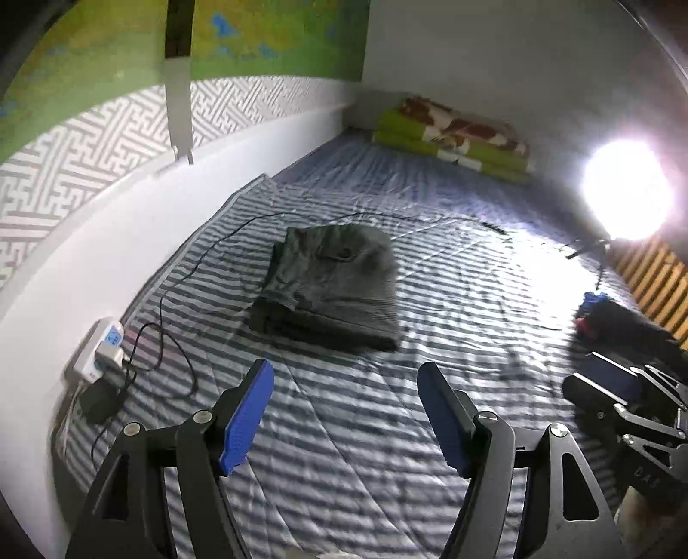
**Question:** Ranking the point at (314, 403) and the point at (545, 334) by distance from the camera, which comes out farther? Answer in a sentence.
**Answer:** Between the point at (314, 403) and the point at (545, 334), the one lying at greater depth is the point at (545, 334).

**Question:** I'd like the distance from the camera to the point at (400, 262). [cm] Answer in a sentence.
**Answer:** The point at (400, 262) lies at roughly 55.6 centimeters from the camera.

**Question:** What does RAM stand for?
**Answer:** Random-access memory

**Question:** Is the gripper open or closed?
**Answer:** The gripper is open.

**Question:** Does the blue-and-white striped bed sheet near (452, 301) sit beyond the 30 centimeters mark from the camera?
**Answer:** Yes

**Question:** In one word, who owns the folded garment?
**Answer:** Unknown

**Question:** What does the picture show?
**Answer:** A robot gripper reaches over a bed with a striped sheet, where a folded dark garment lies near a power strip, a bright lamp and some folded bedding.

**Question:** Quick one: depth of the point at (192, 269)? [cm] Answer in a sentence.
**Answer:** The point at (192, 269) lies at roughly 49.8 centimeters from the camera.

